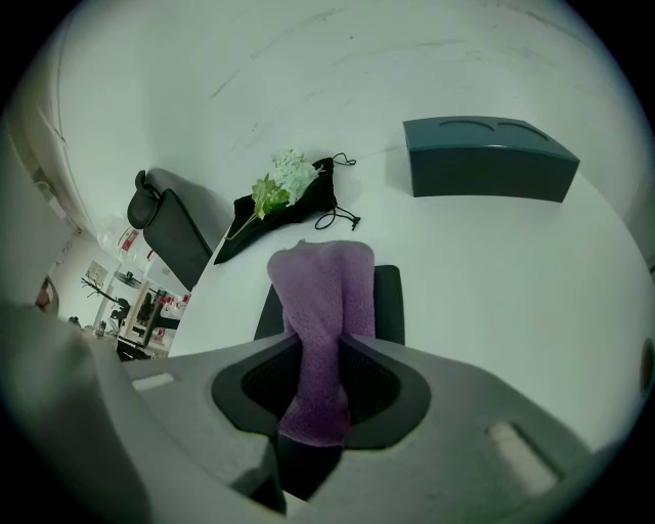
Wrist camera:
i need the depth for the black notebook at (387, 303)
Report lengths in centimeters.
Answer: Roughly 11.6 cm.
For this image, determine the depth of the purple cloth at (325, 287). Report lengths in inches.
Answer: Roughly 4.3 in.
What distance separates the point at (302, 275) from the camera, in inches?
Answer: Roughly 4.4 in.
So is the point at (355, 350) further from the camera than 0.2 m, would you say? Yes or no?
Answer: No.
